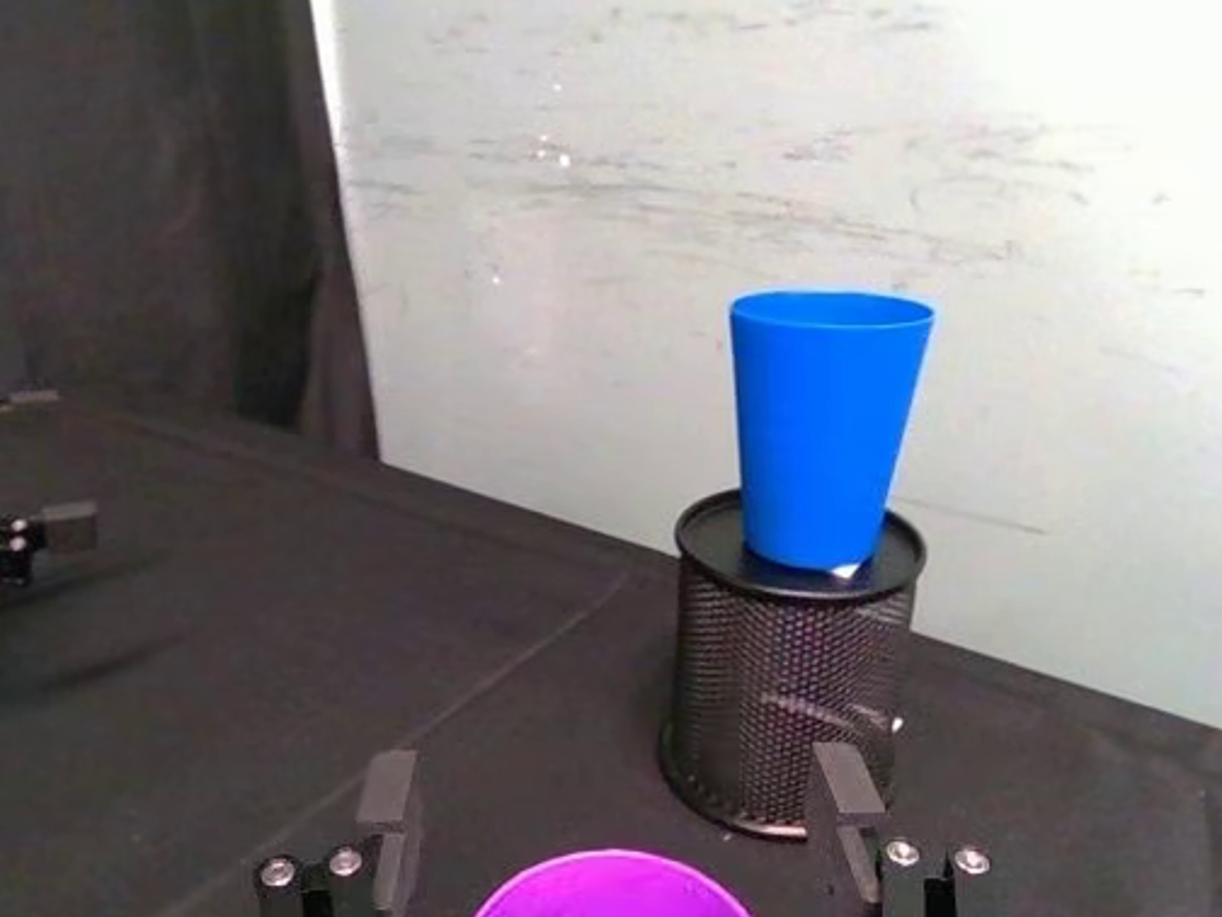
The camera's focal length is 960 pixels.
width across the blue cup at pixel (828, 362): 5 cm
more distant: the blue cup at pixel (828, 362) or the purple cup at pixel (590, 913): the blue cup
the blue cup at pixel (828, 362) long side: 10 cm
